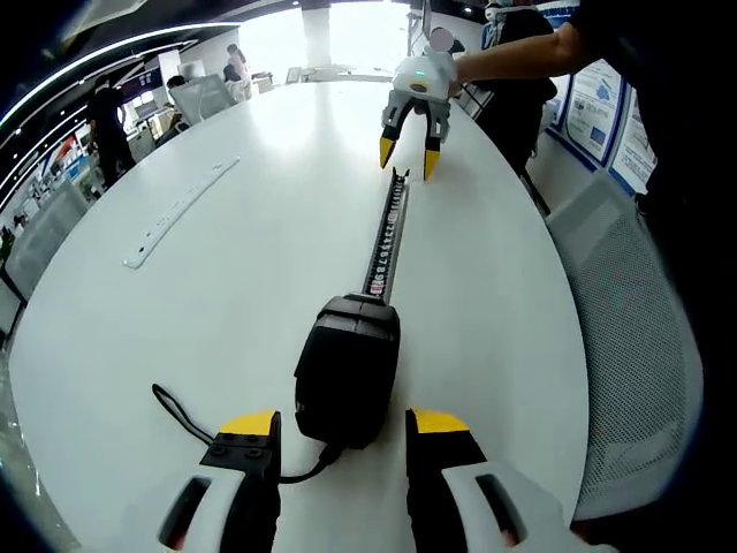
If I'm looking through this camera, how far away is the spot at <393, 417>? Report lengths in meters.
~0.159 meters
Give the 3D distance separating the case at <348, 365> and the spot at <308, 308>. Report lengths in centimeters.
~11.8 centimeters
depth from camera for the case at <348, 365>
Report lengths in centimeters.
~10.0 centimeters
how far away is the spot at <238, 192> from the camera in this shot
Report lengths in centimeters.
~32.4 centimeters
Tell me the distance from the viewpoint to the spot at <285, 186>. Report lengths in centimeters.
~32.8 centimeters
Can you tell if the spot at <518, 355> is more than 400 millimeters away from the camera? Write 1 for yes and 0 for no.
0
